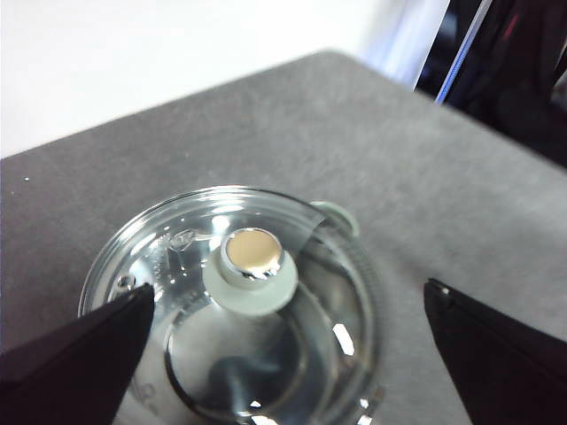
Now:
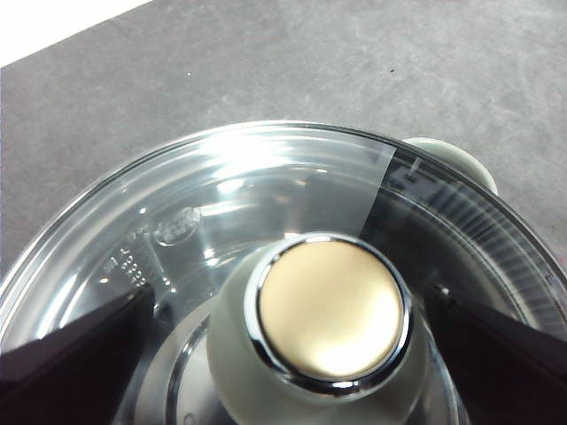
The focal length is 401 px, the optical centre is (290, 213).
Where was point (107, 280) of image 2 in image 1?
[145, 259]
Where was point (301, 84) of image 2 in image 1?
[263, 167]
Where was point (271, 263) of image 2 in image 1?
[230, 238]
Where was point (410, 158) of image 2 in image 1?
[309, 210]
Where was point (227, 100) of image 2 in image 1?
[211, 174]
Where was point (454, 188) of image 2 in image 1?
[329, 226]
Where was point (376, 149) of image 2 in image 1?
[292, 204]
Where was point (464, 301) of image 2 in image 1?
on the gripper
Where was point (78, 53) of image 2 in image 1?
[110, 135]
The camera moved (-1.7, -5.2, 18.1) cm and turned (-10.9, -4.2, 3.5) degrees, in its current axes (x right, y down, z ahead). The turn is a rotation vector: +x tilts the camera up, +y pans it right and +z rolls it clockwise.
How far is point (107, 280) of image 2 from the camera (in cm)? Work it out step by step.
Match in image 1: (145, 259)
Lens distortion: small
With the camera's turn undone = (145, 259) rotated by (10.9, 4.2, -3.5) degrees = (179, 190)
Parallax in y = 190 − 280 = -90 px
Pixels from centre = 190 − 213 = -23 px
Depth = (focal length × move down − pixels from centre × move ahead) ÷ parallax = (401 × (-5.2) − (-23) × 18.1) ÷ (-90) = (-2085.2 − (-416.3)) ÷ (-90) = -1668.9 ÷ (-90) = 18.5 cm
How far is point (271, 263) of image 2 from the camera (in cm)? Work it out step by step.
Match in image 1: (230, 238)
Lens distortion: small
With the camera's turn undone = (230, 238) rotated by (10.9, 4.2, -3.5) degrees = (259, 164)
Parallax in y = 164 − 263 = -99 px
Pixels from centre = 164 − 213 = -49 px
Depth = (focal length × move down − pixels from centre × move ahead) ÷ parallax = (401 × (-5.2) − (-49) × 18.1) ÷ (-99) = (-2085.2 − (-886.9)) ÷ (-99) = -1198.3 ÷ (-99) = 12.1 cm
